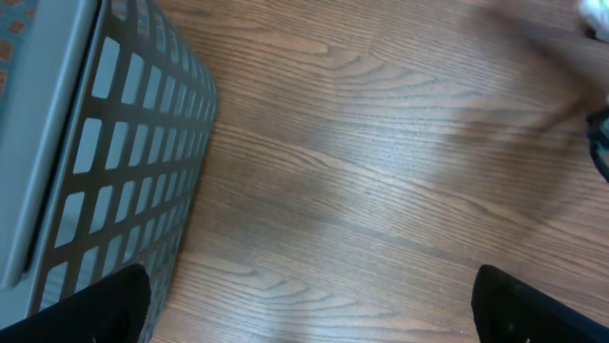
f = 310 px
gripper approach distance the grey plastic grid-walled basket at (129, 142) (mm)	96
hand lateral shift for the grey plastic grid-walled basket (mm; positive means left)	+101
